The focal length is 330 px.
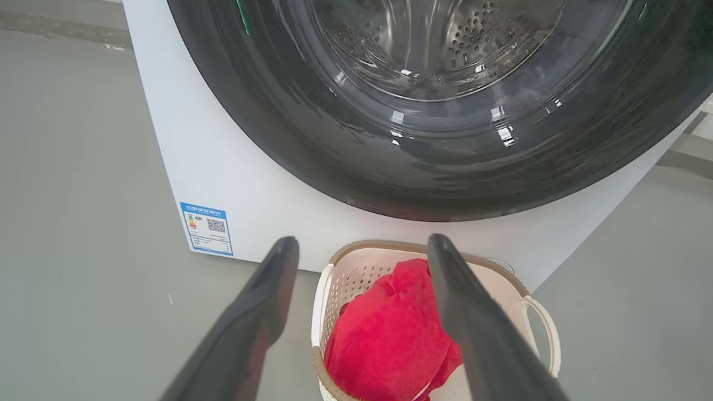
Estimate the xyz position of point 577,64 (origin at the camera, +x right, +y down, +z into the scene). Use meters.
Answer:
(0.229, -0.141, 0.322)

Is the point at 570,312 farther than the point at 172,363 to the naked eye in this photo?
Yes

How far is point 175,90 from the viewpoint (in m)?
0.365

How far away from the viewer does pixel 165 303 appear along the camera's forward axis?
0.483m

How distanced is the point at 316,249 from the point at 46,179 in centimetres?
52.4

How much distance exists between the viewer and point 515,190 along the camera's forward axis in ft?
1.204

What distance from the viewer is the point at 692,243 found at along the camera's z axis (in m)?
0.980

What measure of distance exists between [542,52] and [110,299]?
65.3cm

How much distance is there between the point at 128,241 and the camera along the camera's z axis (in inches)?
21.15

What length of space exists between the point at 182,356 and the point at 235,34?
41.7 cm

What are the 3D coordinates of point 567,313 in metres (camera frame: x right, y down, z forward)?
(0.451, 0.240, 0.651)

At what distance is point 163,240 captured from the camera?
1.820ft

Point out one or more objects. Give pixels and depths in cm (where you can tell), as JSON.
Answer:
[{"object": "blue label", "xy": [206, 227], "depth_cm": 51.4}, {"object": "door", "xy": [336, 147]}, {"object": "glass", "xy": [441, 26]}]

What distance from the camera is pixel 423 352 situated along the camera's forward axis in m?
0.364

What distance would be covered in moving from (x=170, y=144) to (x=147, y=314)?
0.843 feet

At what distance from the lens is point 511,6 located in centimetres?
31.6

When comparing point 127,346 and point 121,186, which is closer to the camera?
point 127,346
